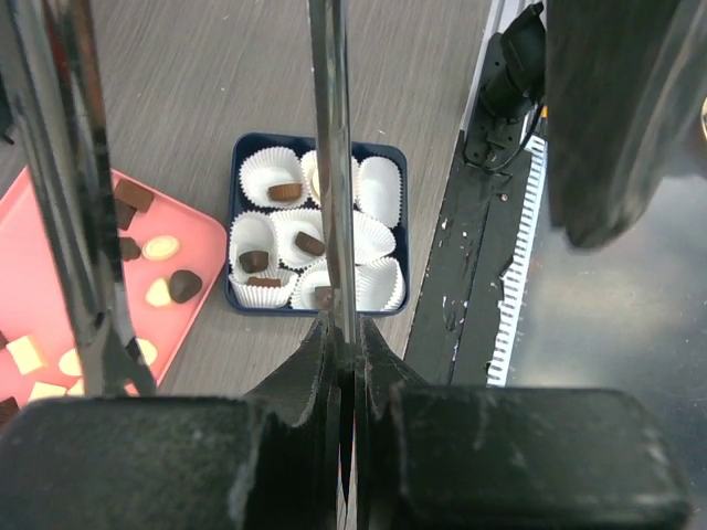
The spot at [358, 152] sits 49.1 centimetres from the camera.
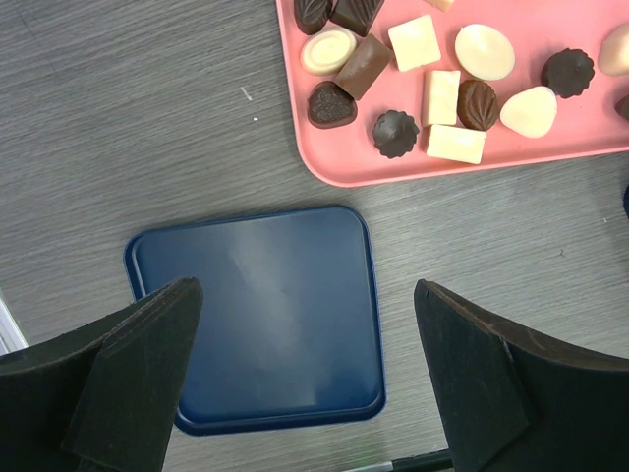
The spot at [432, 60] sits 23.8 centimetres from the camera.
